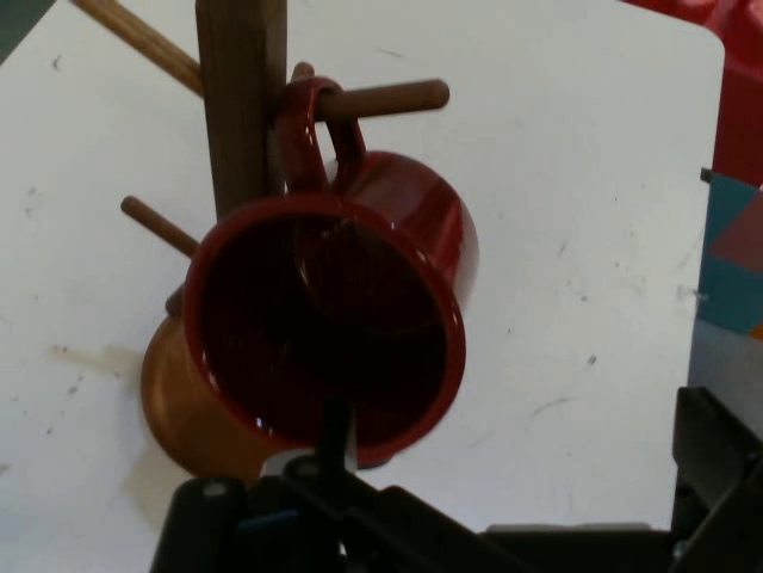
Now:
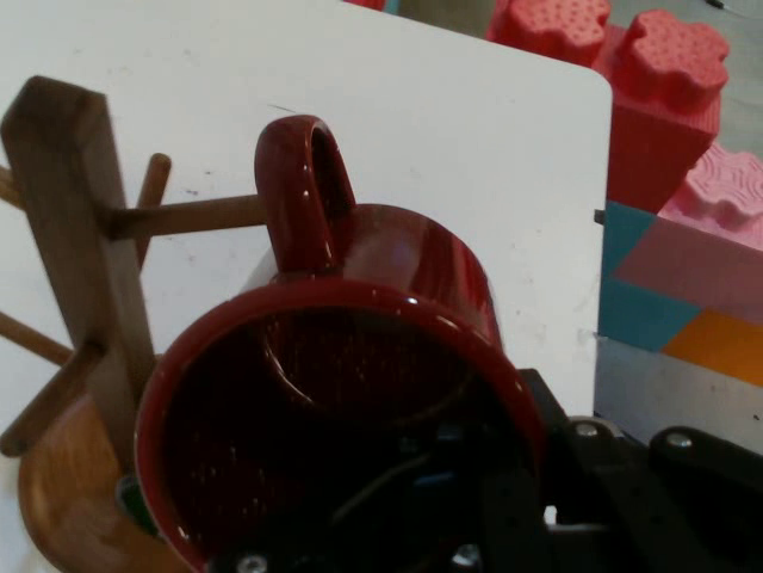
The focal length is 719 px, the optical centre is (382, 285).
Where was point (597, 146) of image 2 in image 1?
[708, 105]
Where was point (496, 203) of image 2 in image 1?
[600, 156]
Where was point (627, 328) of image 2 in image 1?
[717, 307]
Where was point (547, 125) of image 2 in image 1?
[657, 82]
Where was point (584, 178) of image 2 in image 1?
[693, 136]
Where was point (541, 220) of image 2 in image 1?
[646, 175]
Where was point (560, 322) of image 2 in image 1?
[661, 277]
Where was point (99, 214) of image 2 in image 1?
[269, 98]
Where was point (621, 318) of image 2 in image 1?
[711, 295]
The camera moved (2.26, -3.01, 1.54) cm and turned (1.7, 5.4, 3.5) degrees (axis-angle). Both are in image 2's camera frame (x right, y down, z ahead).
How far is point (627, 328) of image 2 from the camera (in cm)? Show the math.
In image 1: (717, 307)
Lens distortion: small
With the camera's turn undone = (717, 307) rotated by (-1.7, -5.4, -3.5) degrees = (639, 309)
Shift in y = 309 − 328 = -19 px
Pixels from centre = 309 − 285 = 24 px
Depth = (focal length × move down − pixels from centre × move ahead) ÷ shift = (719 × (-3.01) − 24 × 1.54) ÷ (-19) = (-2164.19 − 36.96) ÷ (-19) = -2201.15 ÷ (-19) = 115.9 cm
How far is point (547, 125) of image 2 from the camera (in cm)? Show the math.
In image 1: (657, 82)
Lens distortion: small
With the camera's turn undone = (657, 82) rotated by (-1.7, -5.4, -3.5) degrees = (568, 97)
Shift in y = 97 − 125 = -28 px
Pixels from centre = 97 − 285 = -188 px
Depth = (focal length × move down − pixels from centre × move ahead) ÷ shift = (719 × (-3.01) − (-188) × 1.54) ÷ (-28) = (-2164.19 − (-289.52)) ÷ (-28) = -1874.67 ÷ (-28) = 67.0 cm
